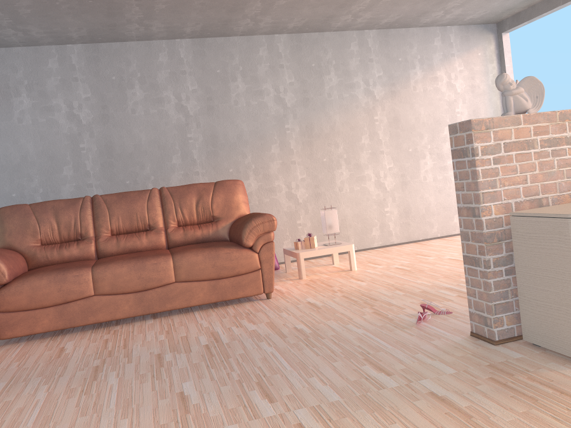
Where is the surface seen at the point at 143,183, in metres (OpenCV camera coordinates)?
(-1.44, -0.31, 5.75)

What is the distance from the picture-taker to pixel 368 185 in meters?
6.35

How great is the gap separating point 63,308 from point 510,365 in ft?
9.68

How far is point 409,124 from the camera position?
6.46 meters

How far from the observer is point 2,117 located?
5.42m

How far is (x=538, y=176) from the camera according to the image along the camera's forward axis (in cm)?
265

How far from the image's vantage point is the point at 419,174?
21.3ft

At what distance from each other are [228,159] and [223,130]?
310mm

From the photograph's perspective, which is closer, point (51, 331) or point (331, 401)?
point (331, 401)

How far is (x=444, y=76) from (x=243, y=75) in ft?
7.85

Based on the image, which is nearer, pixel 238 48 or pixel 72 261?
pixel 72 261

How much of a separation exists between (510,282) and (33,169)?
458 cm

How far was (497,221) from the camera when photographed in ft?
8.54

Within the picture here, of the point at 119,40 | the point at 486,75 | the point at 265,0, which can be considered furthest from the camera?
the point at 486,75

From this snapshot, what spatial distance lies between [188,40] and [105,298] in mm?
3011

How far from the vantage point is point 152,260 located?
13.5 ft

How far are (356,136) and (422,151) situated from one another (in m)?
0.83

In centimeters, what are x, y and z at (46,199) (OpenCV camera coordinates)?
(-232, -14, 553)

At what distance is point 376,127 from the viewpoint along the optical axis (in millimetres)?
6362

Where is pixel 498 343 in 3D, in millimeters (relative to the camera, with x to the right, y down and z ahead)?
(996, 603, 2616)

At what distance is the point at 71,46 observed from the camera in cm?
555

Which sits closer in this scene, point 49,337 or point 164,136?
point 49,337

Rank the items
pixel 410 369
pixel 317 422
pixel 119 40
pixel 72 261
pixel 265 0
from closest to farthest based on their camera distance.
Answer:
1. pixel 317 422
2. pixel 410 369
3. pixel 72 261
4. pixel 265 0
5. pixel 119 40
